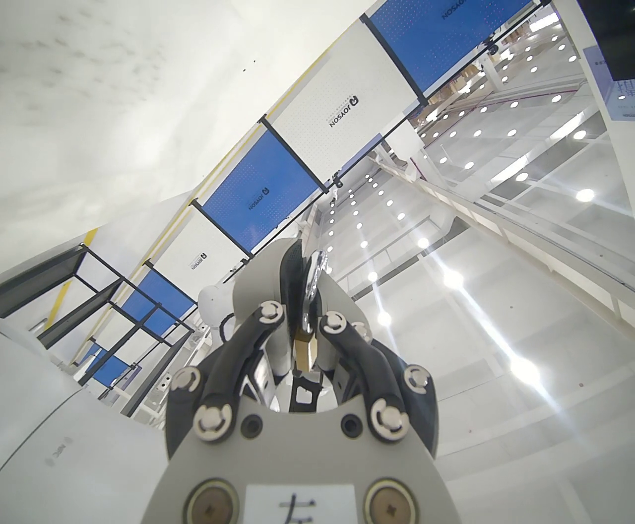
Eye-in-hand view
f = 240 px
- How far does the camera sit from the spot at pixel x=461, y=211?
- About 930.7 cm
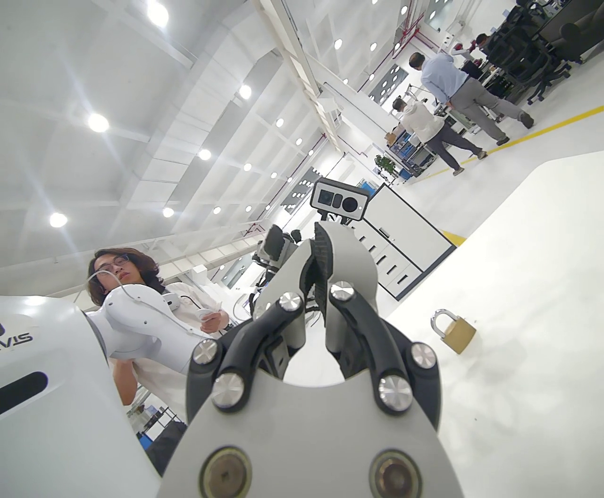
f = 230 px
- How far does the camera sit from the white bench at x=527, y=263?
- About 32.2 cm
